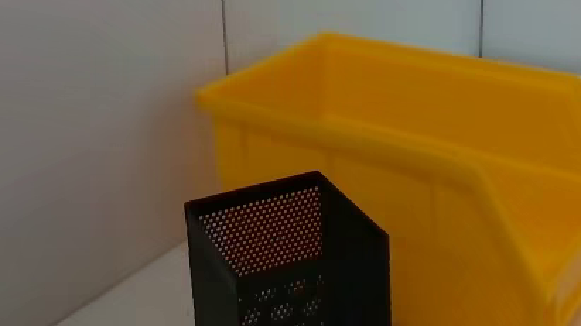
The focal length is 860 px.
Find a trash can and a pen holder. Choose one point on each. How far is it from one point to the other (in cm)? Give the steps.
Trash can: pixel (455, 175), depth ≈ 41.8 cm
Pen holder: pixel (293, 288), depth ≈ 36.1 cm
Difference in the image plane ≈ 8.9 cm
Depth difference = 41.8 - 36.1 = 5.7 cm
Straight-line distance = √(difference in the image plane² + depth difference²) = √(8.9² + 5.7²) = 10.6 cm
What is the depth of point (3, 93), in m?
0.450
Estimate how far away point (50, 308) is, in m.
0.501
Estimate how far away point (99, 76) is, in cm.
50.1
